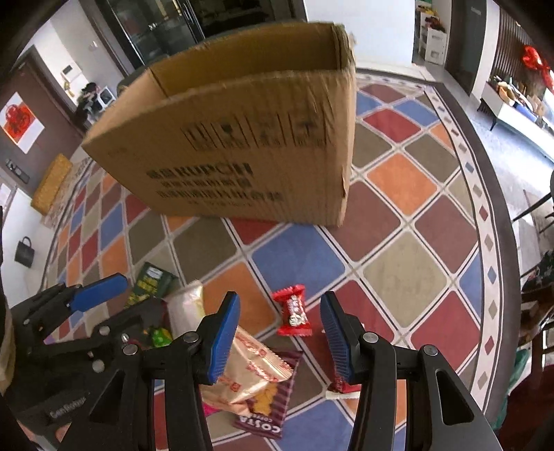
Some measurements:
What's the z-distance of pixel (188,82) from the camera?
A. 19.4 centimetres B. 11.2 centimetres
A
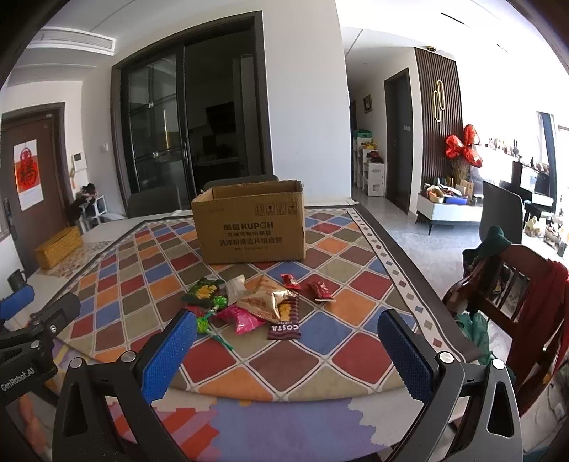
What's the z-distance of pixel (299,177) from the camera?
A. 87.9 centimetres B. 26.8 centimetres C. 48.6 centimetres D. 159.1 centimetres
D
